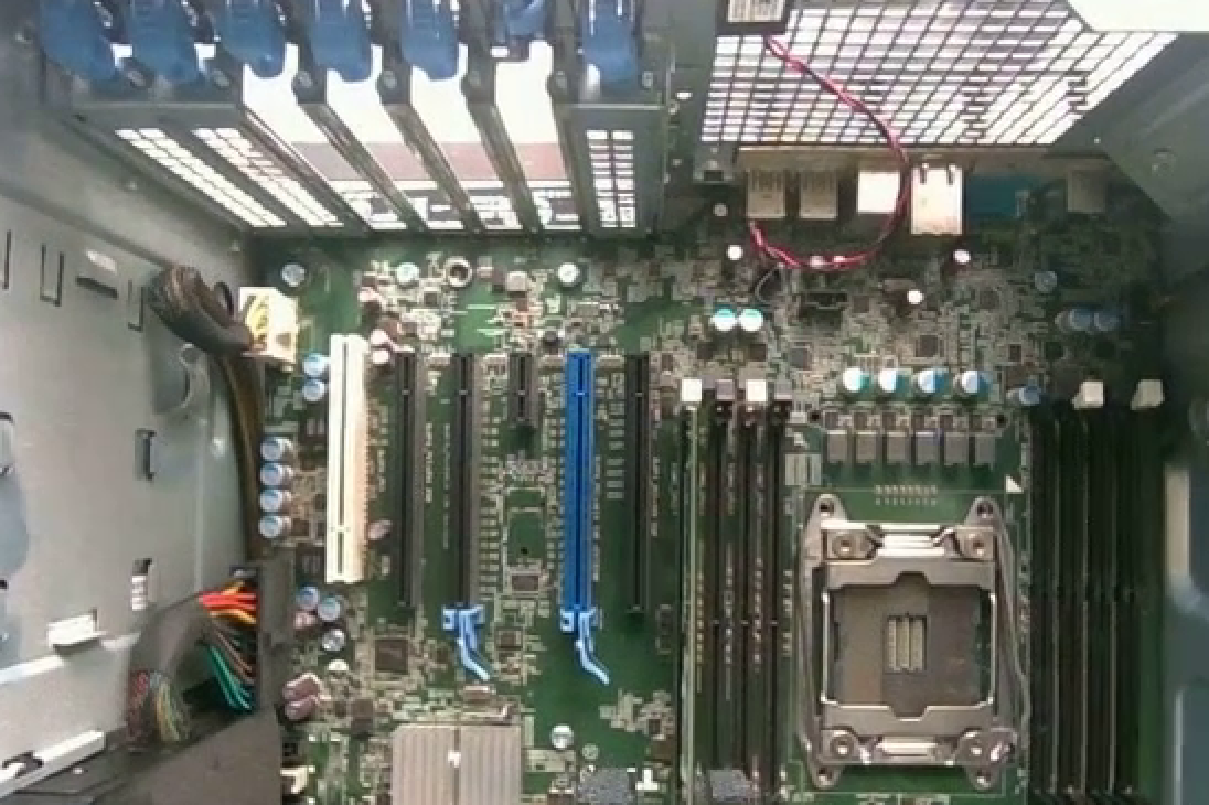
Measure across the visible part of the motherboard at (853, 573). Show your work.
Real size ≈ 31.1 cm
Edges: (298, 573), (1159, 573)
Apparent size = 1159 - 298 = 861 px
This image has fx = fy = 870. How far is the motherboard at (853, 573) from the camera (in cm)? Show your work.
Distance from the camera = focal length * real size / apparent size = 870 * 31.1 / 861 = 31.4 cm
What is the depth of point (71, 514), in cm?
22.7
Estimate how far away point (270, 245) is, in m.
0.322
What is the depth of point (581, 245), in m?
0.320
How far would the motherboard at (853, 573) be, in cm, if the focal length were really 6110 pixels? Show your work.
Distance from the camera = focal length * real size / apparent size = 6110 * 31.1 / 861 = 220.7 cm
